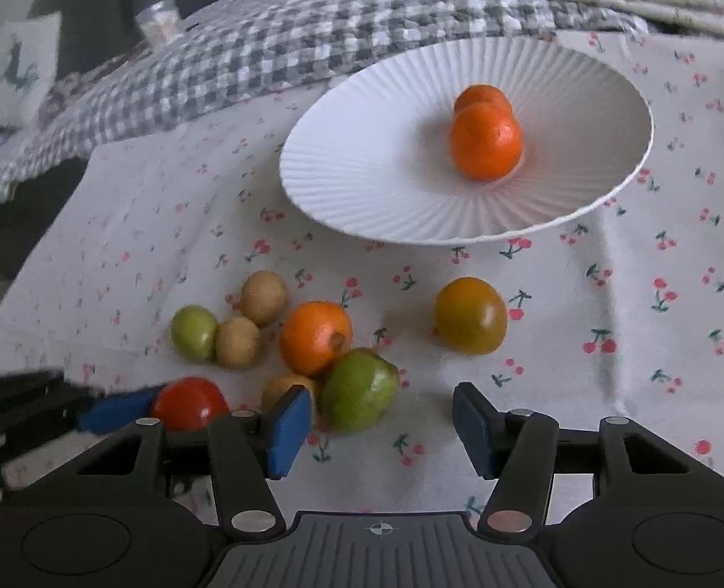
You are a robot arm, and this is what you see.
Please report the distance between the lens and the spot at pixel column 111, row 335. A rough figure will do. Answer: Roughly 27 centimeters from the viewpoint.
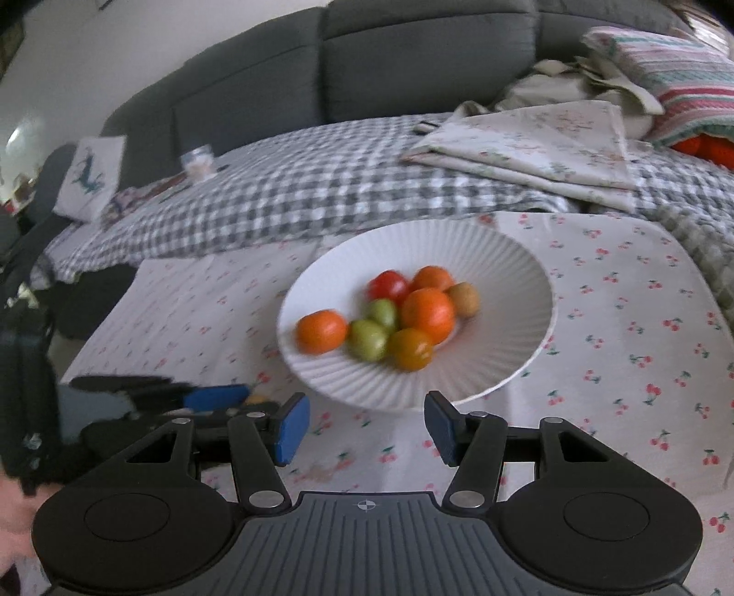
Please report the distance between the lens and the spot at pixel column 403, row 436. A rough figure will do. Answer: Roughly 21 centimeters from the viewpoint.
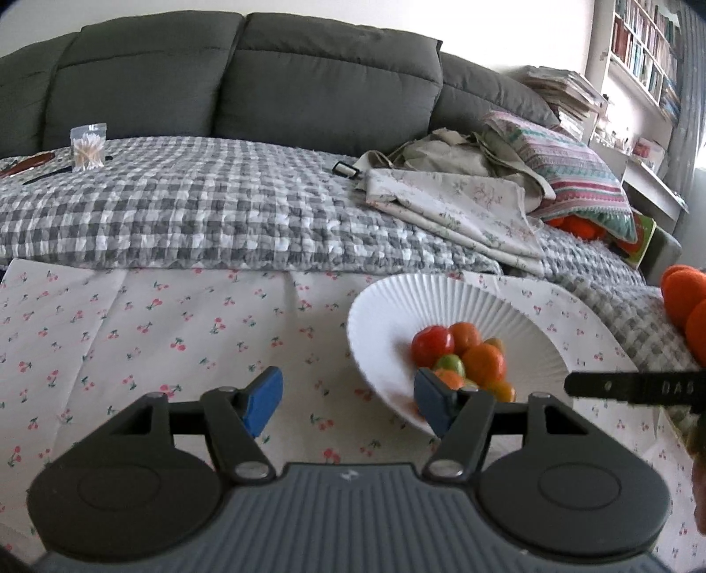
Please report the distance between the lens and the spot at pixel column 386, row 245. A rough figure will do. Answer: Roughly 39 centimeters from the viewpoint.
